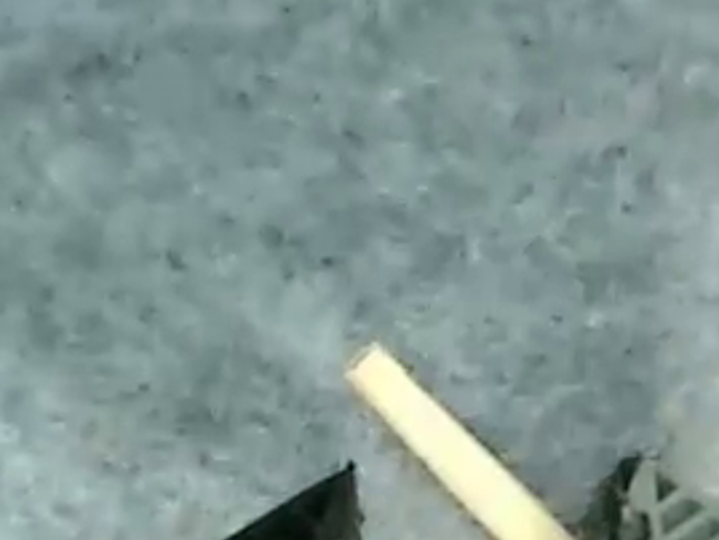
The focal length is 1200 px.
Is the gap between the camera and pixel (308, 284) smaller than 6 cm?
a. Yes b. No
b.
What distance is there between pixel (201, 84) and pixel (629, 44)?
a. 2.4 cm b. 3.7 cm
b.
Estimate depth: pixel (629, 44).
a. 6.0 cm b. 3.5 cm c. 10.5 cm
c.
